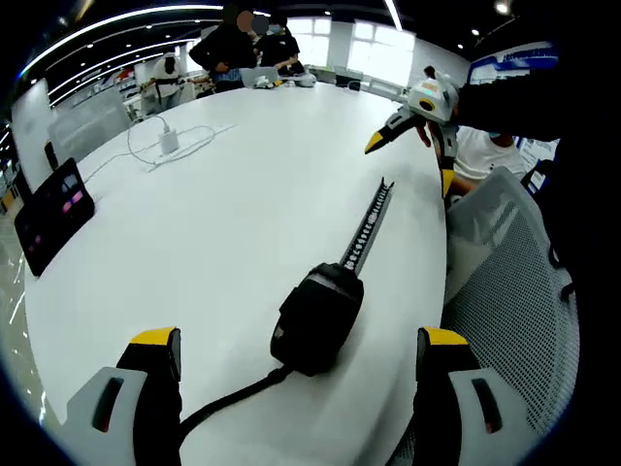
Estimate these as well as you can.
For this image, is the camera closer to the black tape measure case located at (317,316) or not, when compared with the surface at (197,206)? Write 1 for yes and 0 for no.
1
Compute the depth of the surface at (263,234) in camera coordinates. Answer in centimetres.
About 26.3 centimetres from the camera.
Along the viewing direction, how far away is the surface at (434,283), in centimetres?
It's about 23.6 centimetres away.
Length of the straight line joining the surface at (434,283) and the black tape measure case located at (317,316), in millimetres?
It's about 209 millimetres.
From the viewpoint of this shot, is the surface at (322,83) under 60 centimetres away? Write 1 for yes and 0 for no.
0
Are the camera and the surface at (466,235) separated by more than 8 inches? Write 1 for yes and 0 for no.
1
